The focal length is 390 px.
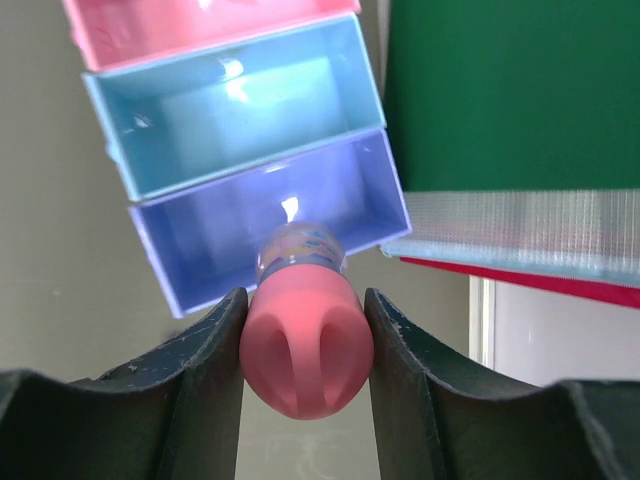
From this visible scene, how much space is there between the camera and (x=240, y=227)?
0.317 metres

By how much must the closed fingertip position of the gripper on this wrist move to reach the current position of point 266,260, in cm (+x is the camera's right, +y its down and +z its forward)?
(-1.8, -1.3, 1.0)

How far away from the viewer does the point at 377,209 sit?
1.046 ft

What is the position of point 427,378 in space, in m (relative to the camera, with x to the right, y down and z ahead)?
(0.019, 0.024, 0.070)

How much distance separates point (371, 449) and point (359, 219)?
218mm

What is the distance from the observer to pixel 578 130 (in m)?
0.150

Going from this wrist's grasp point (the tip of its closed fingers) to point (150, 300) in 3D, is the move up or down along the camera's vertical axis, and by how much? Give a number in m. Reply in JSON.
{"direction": "down", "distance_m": 0.026}

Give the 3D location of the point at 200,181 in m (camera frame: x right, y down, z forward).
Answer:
(-0.074, -0.038, 0.241)

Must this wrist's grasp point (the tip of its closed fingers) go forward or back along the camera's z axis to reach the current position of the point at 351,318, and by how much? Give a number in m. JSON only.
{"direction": "back", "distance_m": 0.035}

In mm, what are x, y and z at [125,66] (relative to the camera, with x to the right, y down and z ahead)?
(-112, -102, 224)

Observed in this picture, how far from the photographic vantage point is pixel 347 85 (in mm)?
298

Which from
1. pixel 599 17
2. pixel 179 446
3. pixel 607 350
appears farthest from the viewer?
pixel 607 350

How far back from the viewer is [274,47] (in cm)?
26.2

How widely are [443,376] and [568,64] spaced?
0.149 m

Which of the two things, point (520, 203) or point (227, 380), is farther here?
point (520, 203)

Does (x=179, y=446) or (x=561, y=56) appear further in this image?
(x=561, y=56)

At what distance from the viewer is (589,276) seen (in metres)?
0.215

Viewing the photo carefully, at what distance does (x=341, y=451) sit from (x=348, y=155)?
0.268 meters

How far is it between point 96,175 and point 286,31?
17.6 centimetres

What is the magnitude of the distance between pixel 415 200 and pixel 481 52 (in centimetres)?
13.2

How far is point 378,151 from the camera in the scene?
10.95 inches

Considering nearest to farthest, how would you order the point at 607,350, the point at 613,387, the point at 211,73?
1. the point at 613,387
2. the point at 211,73
3. the point at 607,350

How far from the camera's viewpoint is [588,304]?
312 mm

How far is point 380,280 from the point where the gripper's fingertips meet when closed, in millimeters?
210

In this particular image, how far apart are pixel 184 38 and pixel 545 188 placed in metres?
0.271

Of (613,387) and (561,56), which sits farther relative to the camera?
(561,56)

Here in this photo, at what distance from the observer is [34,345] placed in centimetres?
29.8
